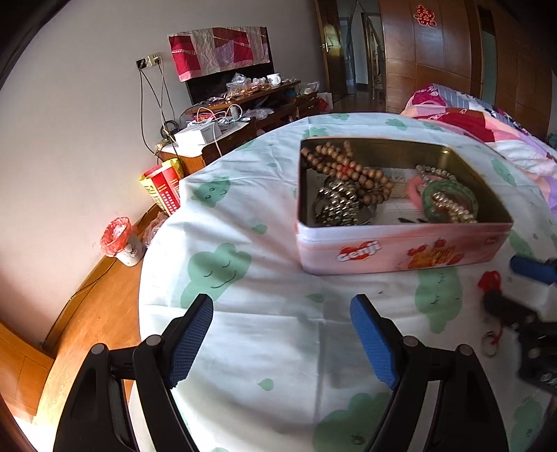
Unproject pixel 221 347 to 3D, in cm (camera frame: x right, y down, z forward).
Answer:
(-3.6, 6.7, 11.6)

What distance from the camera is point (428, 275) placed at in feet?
0.447

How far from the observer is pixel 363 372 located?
0.316ft

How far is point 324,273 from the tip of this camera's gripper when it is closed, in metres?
0.040

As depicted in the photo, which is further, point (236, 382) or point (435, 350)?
point (236, 382)

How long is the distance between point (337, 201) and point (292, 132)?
244 mm

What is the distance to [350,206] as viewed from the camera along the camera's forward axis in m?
0.158

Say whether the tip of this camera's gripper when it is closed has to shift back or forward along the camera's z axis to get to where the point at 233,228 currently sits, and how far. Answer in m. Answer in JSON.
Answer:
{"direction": "forward", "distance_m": 0.055}

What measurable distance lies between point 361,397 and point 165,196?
127.0 centimetres

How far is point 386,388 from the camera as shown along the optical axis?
0.283ft

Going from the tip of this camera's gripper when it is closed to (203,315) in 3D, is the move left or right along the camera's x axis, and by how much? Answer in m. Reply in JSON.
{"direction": "left", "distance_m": 0.038}

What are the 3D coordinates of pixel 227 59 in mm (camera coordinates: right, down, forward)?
(-368, -1241, 1053)

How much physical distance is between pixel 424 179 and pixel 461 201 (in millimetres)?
56

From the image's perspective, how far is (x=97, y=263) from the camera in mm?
985

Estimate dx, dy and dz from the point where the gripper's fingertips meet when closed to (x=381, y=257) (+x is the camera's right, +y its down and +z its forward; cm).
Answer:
(7.0, -2.2, 0.5)

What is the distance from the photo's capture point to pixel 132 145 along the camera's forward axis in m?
0.965

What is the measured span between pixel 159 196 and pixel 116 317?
2.349 feet

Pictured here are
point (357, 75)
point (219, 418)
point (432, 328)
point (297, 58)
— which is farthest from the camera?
point (357, 75)

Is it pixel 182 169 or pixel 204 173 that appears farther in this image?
pixel 182 169

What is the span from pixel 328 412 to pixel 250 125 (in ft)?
4.217

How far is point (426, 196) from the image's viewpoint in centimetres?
16.3

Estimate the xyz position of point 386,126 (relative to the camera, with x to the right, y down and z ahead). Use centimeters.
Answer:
(20.1, -21.7, 33.2)

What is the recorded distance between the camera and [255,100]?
1.293 m

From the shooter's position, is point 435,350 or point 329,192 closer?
point 435,350

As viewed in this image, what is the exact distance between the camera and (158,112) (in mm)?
1003

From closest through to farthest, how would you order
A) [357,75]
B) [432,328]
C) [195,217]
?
[432,328] < [195,217] < [357,75]

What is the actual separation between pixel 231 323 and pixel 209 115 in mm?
1352
